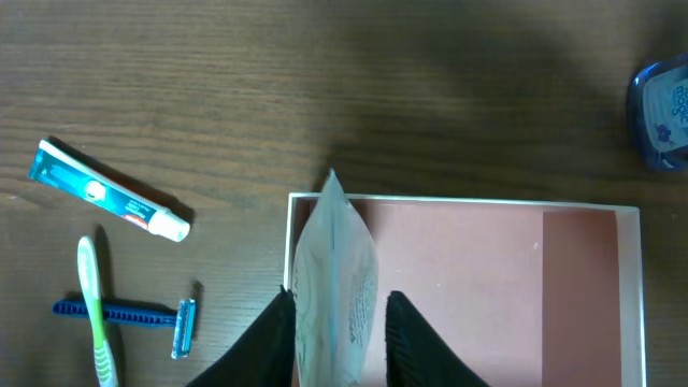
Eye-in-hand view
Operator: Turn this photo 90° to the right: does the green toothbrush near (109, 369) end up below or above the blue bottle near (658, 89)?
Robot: above
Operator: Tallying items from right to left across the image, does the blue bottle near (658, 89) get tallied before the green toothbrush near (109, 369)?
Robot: yes
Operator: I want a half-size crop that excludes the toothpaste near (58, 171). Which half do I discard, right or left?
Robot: left
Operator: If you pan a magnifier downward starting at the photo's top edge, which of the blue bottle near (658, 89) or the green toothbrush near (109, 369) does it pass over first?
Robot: the blue bottle
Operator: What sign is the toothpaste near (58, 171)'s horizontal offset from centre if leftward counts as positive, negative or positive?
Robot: positive
